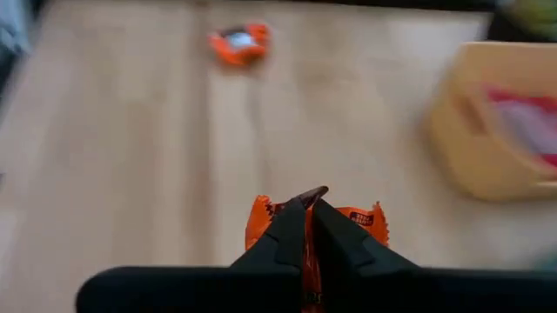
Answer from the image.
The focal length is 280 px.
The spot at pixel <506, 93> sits 11.5 inches from the camera.
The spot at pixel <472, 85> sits 9.5 inches from the camera.
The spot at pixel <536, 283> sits 1.4 inches from the camera.
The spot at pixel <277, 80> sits 12.1 inches from the camera.
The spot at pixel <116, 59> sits 11.7 inches from the camera.
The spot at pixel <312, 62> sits 13.1 inches from the camera.
